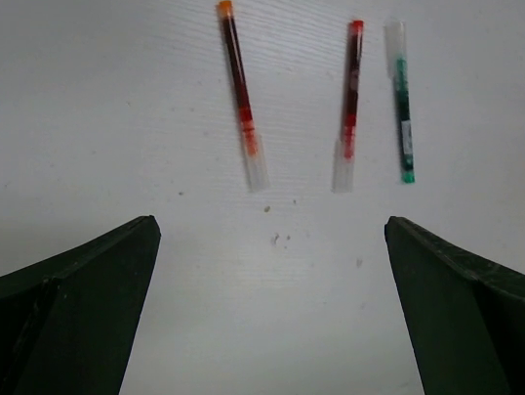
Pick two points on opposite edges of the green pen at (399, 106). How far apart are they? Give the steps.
True size ≈ 14.3 cm
Edges: (394, 19), (405, 182)
Size in pixels = √((405 − 394)² + (182 − 19)²) = 163 px
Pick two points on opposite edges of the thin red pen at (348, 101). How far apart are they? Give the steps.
True size ≈ 14.1 cm
Edges: (342, 191), (354, 20)
Size in pixels = √((354 − 342)² + (191 − 20)²) = 171 px
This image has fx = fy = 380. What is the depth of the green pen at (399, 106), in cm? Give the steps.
Distance = focal length × true size ÷ size in pixels = 380 × 14.3 ÷ 163 = 33.3 cm
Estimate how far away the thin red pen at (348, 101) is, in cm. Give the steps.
Distance = focal length × true size ÷ size in pixels = 380 × 14.1 ÷ 171 = 31.3 cm
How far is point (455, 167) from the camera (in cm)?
37.7
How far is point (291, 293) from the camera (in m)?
0.337
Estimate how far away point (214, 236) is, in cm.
30.2
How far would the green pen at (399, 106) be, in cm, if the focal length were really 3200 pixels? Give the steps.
Distance = focal length × true size ÷ size in pixels = 3200 × 14.3 ÷ 163 = 280.7 cm
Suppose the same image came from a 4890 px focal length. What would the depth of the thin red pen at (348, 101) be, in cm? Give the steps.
Distance = focal length × true size ÷ size in pixels = 4890 × 14.1 ÷ 171 = 403.2 cm
